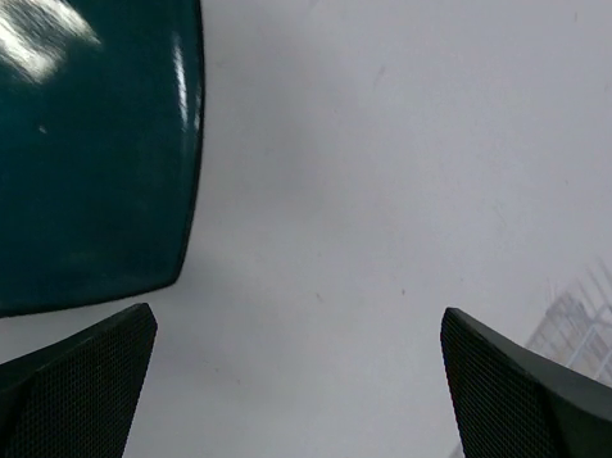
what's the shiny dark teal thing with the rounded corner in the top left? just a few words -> a glossy teal plate
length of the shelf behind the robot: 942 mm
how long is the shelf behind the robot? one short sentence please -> the shelf behind the robot is 942 mm long.
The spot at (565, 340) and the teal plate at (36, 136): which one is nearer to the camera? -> the teal plate at (36, 136)
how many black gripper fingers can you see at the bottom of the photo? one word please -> two
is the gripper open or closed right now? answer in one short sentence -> the gripper is open, with a wide gap between its fingers.
